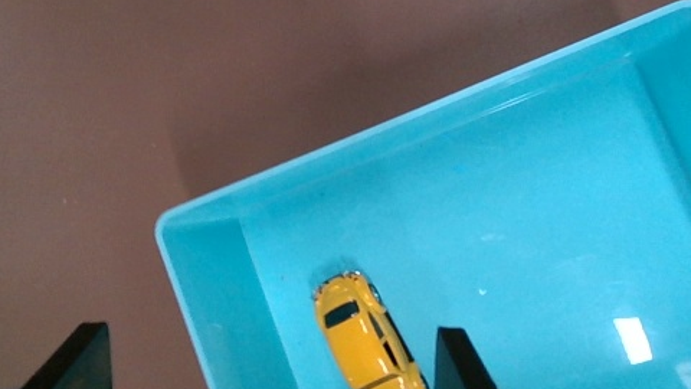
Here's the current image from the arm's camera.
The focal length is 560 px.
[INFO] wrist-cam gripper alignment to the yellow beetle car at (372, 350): 5 cm to the right, 10 cm down
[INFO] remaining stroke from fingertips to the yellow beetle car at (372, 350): 18 cm
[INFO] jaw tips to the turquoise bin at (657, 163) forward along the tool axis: 19 cm
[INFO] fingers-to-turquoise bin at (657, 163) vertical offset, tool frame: 2 cm up
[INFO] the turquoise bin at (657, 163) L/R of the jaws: right
